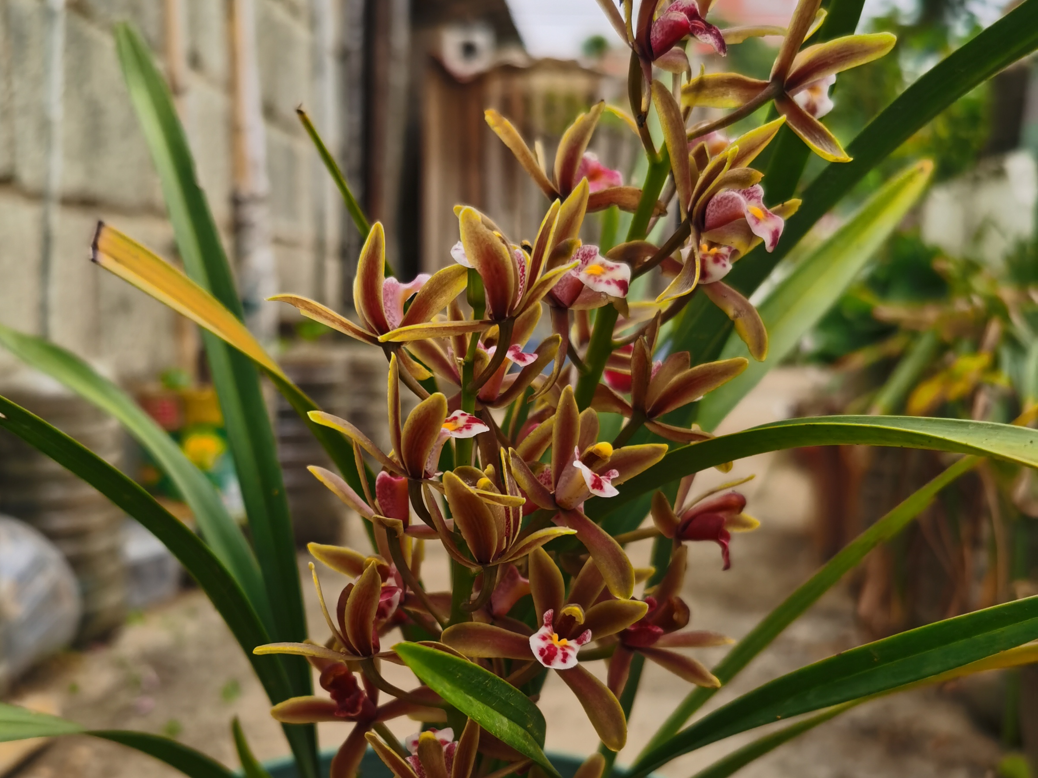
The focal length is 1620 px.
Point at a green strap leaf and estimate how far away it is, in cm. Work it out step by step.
Position in the image: (219, 353)
Edges: (127, 23), (306, 687)
Size in the image = √((306 − 127)² + (687 − 23)²) = 688 px
Real size ≈ 28.5 cm
Depth = focal length × real size ÷ size in the image = 1620 × 28.5 ÷ 688 = 67.1 cm
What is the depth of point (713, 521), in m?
0.585
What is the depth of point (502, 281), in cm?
52.3
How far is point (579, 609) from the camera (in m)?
0.531
